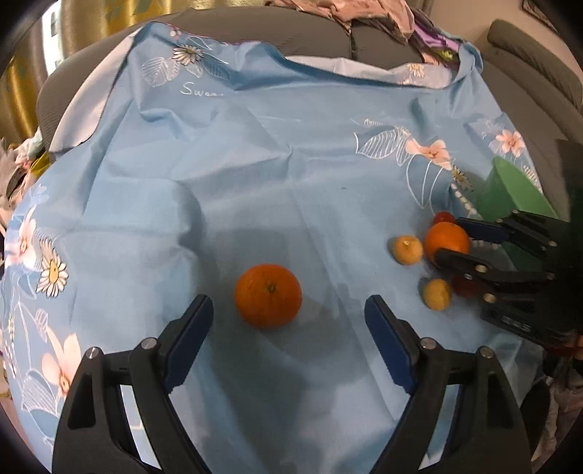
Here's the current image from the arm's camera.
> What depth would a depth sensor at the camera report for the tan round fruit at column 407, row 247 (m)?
around 0.167 m
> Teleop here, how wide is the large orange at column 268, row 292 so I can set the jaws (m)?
around 0.040 m
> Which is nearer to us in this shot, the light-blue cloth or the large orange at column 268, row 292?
the large orange
